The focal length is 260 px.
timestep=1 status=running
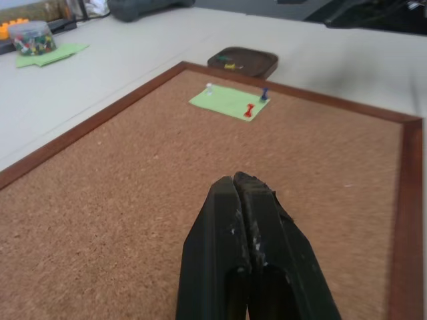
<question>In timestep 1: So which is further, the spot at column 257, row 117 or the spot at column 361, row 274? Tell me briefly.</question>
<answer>The spot at column 257, row 117 lies farther out.</answer>
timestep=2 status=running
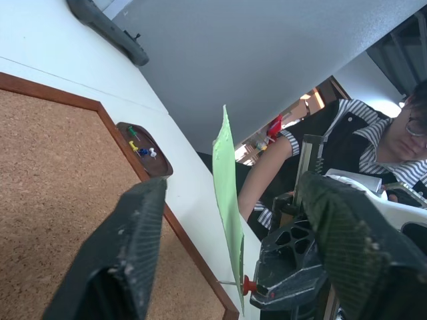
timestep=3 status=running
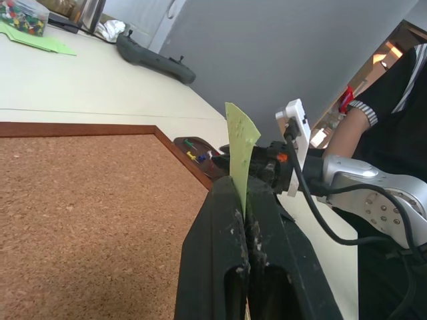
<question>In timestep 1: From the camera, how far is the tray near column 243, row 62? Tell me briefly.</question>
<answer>It's about 364 mm away.</answer>
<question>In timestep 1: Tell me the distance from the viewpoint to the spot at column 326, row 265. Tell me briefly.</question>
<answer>Approximately 150 mm.</answer>
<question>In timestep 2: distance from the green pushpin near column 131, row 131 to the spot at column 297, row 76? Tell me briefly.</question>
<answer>Straight line: 777 mm.</answer>
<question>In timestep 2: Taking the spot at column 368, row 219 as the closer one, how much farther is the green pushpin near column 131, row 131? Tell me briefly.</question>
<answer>Roughly 279 mm.</answer>
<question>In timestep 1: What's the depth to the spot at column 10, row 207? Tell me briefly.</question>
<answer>That's 185 mm.</answer>
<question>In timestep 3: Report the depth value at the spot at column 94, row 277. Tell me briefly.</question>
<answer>156 mm.</answer>
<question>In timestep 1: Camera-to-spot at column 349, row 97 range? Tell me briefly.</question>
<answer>It's 310 mm away.</answer>
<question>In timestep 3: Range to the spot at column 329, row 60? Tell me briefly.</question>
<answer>870 mm from the camera.</answer>
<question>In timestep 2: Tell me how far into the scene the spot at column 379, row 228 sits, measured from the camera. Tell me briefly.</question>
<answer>Depth: 64 mm.</answer>
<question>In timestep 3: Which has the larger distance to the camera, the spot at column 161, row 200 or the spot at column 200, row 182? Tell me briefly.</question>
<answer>The spot at column 200, row 182 is further.</answer>
